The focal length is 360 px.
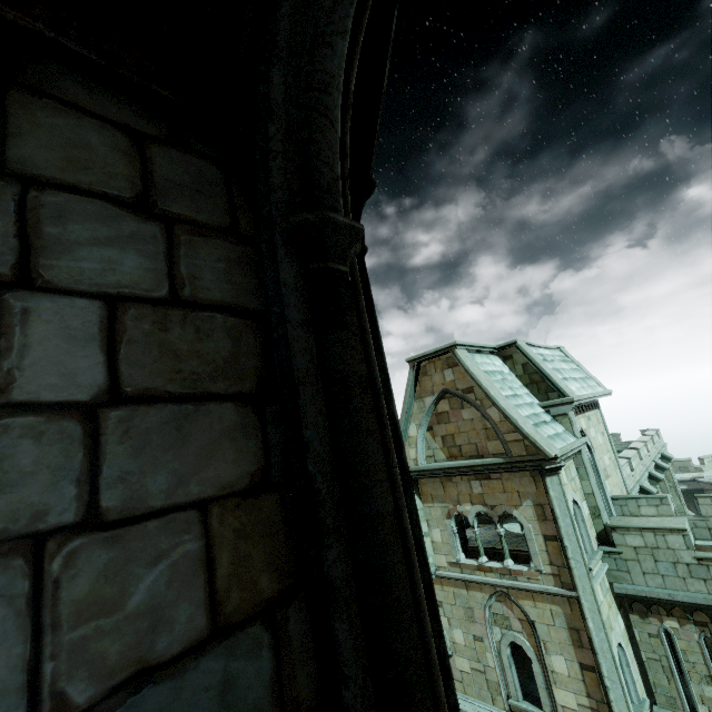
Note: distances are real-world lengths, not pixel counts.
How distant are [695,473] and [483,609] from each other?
42.8m

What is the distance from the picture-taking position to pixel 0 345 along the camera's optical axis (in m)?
0.82

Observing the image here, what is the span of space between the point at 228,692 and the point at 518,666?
2005cm

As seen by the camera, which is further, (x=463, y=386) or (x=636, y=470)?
(x=636, y=470)

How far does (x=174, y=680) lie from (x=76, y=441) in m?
0.61

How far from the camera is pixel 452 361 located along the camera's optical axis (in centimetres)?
1391

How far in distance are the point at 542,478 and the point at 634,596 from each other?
5083 millimetres

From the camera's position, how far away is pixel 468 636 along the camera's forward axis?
1346 centimetres

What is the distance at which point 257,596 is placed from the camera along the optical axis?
103 cm

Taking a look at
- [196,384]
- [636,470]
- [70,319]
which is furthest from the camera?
[636,470]

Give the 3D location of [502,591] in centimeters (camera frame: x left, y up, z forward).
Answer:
(-518, -832, 1259)

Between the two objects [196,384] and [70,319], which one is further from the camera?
[196,384]

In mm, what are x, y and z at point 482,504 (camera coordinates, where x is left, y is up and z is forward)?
(-4691, -5518, 13227)

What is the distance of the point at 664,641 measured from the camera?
1137 cm

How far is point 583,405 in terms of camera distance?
16.3 metres

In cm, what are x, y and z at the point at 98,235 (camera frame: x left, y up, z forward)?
(73, 34, 102)

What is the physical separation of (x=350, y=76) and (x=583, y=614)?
14.6 metres

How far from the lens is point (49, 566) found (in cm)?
76

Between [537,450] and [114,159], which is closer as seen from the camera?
[114,159]

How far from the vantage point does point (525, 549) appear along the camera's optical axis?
14.6 metres

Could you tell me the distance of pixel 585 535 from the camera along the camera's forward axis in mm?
12320

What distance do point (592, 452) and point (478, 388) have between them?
698 cm

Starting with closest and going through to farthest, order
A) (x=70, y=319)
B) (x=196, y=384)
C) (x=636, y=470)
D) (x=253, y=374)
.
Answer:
1. (x=70, y=319)
2. (x=196, y=384)
3. (x=253, y=374)
4. (x=636, y=470)
